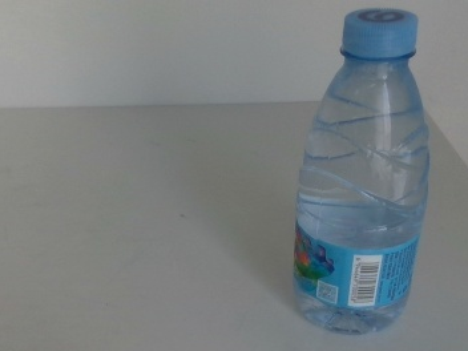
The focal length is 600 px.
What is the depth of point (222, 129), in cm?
57.7
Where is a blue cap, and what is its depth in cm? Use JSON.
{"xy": [380, 28], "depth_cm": 25.5}
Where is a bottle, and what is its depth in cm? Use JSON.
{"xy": [364, 166], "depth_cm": 28.7}
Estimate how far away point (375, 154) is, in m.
0.284
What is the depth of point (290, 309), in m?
0.365
